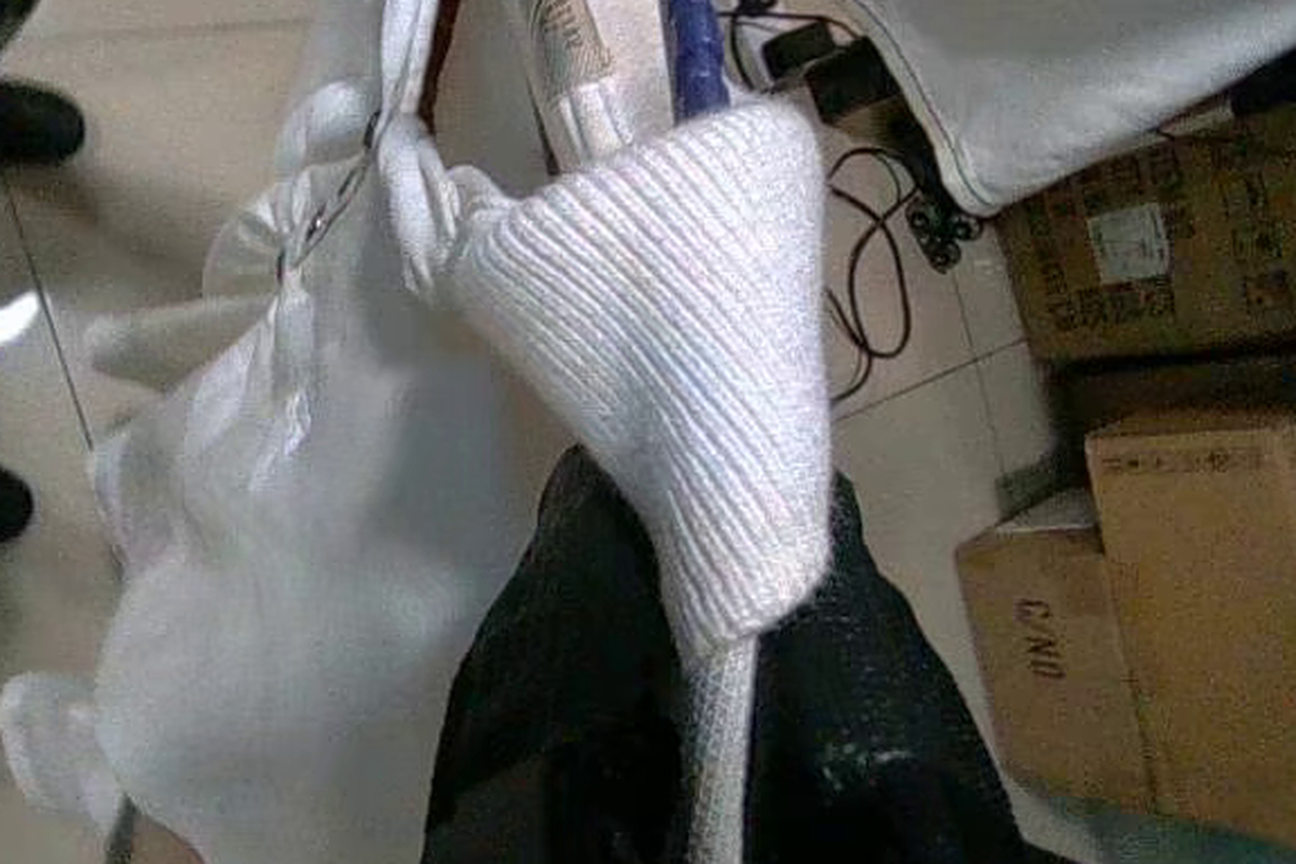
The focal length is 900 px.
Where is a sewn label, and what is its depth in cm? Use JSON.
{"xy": [1130, 237], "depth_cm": 116.5}
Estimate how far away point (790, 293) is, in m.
0.064
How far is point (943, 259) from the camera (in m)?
1.235
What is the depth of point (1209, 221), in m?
1.089
